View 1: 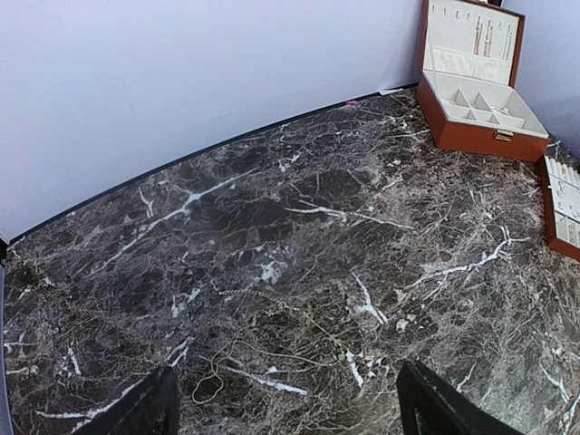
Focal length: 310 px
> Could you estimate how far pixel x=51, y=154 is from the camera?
Looks like 0.376 metres.
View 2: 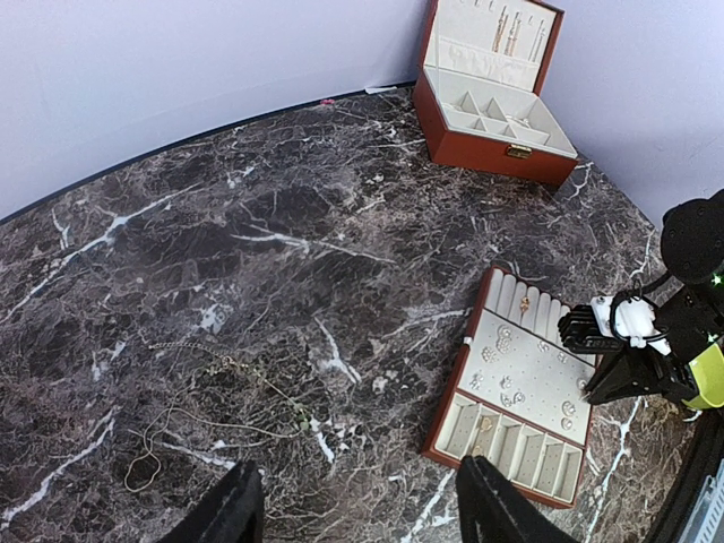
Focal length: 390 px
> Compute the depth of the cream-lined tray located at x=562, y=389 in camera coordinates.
The cream-lined tray located at x=562, y=389 sits about 0.327 metres away.
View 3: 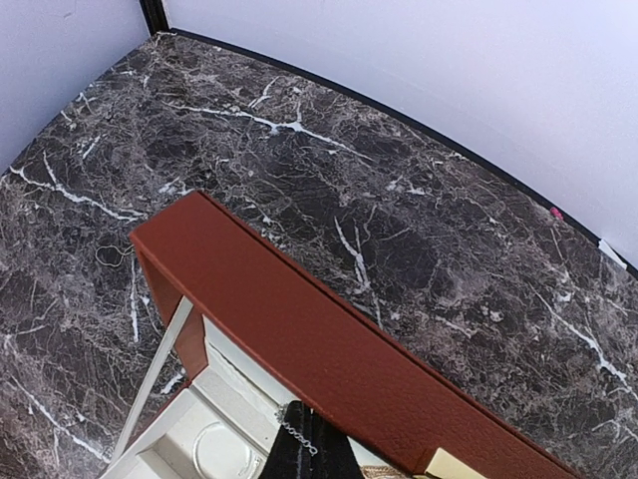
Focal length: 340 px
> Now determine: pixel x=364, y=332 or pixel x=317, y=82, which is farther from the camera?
Pixel x=317, y=82 is farther.
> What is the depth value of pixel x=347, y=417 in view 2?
That's 0.305 metres.
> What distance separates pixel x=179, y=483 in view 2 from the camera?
Looks like 0.248 metres.
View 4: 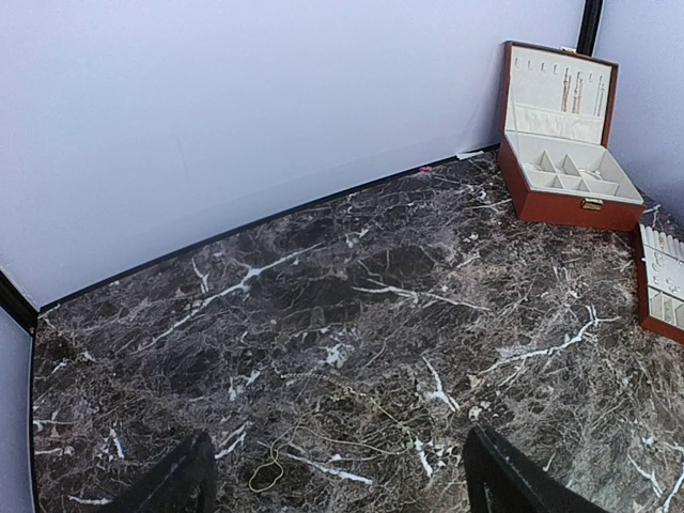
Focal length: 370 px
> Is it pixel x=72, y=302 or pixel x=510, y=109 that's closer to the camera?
pixel x=72, y=302
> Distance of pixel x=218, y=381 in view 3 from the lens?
About 0.223 metres from the camera.
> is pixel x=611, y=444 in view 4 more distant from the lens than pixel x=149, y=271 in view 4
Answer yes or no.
no
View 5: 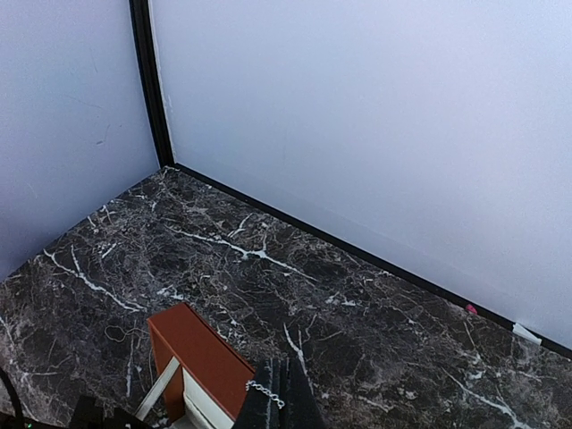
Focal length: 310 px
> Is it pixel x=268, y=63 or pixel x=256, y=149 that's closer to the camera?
Pixel x=268, y=63 is closer.
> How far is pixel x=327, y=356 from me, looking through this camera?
It's about 0.361 metres away.
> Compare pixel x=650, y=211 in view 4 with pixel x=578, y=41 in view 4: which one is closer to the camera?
Pixel x=650, y=211 in view 4.
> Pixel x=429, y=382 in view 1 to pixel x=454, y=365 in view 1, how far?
Roughly 0.265 metres in a straight line.
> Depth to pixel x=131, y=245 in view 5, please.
About 0.502 metres from the camera.
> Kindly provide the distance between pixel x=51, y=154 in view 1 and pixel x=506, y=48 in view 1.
Around 0.874 metres, point to point.
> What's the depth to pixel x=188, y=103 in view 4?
It's roughly 0.403 metres from the lens.
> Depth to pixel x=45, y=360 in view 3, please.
Around 0.268 metres.
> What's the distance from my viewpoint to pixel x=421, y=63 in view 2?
Approximately 0.557 metres.
